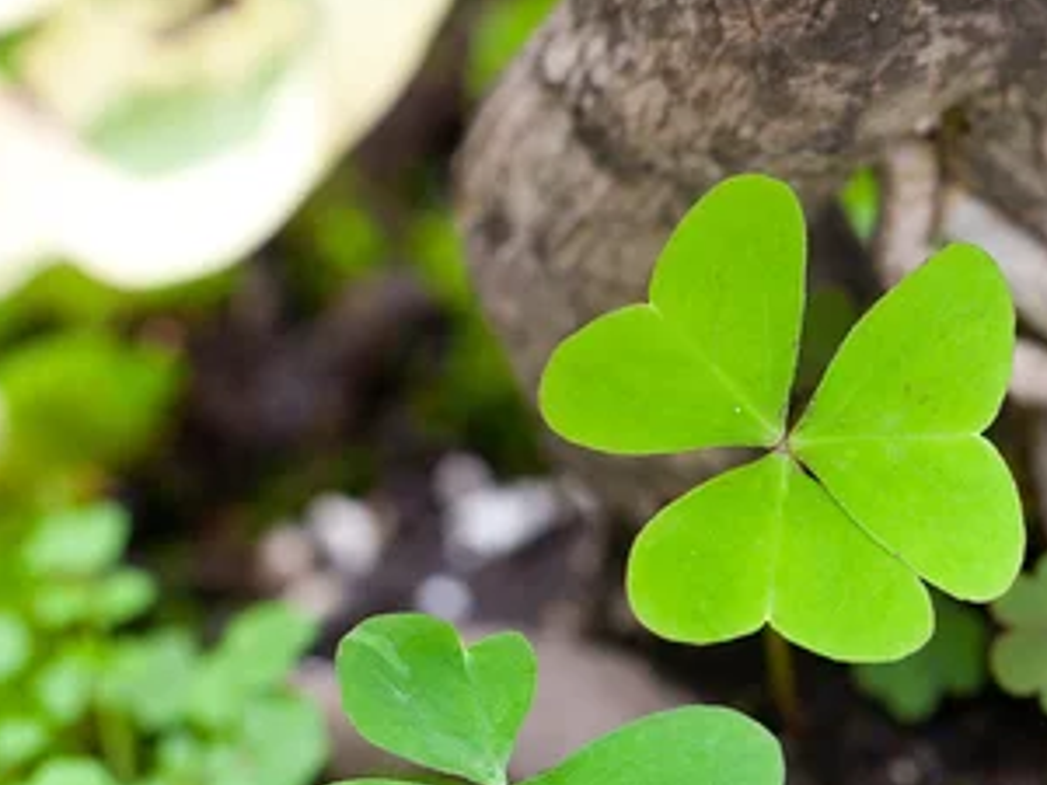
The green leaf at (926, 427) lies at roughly 114 millimetres from the camera.
